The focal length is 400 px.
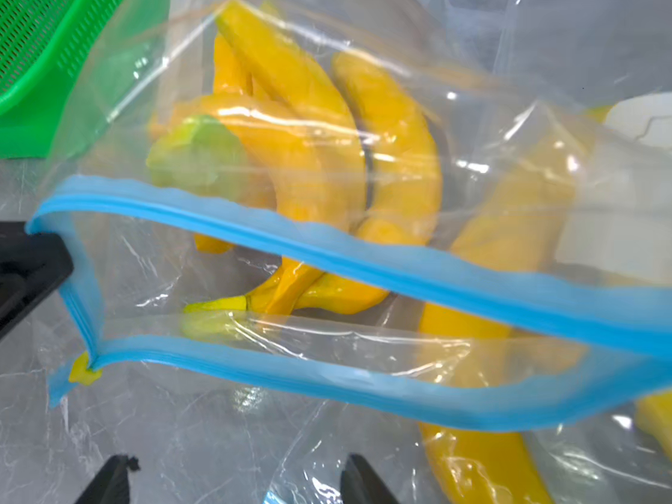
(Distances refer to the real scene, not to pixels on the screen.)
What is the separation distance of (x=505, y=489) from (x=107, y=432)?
20.5 centimetres

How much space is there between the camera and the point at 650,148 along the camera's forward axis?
5.67 inches

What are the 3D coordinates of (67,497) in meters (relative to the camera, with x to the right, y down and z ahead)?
(-0.157, 0.136, 0.209)

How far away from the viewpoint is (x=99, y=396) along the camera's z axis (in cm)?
23.5

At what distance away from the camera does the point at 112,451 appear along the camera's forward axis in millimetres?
216

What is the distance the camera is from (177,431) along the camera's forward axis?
0.213 m

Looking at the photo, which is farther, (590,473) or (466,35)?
(466,35)

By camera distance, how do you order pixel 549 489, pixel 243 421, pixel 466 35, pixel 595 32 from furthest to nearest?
pixel 466 35
pixel 595 32
pixel 243 421
pixel 549 489

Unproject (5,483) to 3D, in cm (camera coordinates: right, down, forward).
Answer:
(-21.3, 14.2, 22.1)

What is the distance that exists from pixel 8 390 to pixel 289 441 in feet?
0.744

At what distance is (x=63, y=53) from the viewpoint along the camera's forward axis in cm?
29.9

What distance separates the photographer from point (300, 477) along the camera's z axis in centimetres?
19.1

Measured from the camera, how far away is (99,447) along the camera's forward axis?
21.9cm

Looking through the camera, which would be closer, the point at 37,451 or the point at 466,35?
the point at 37,451

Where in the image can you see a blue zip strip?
(296,243)

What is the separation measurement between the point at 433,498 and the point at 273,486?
0.227ft

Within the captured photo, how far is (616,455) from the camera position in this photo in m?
0.176

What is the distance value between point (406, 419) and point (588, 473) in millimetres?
62
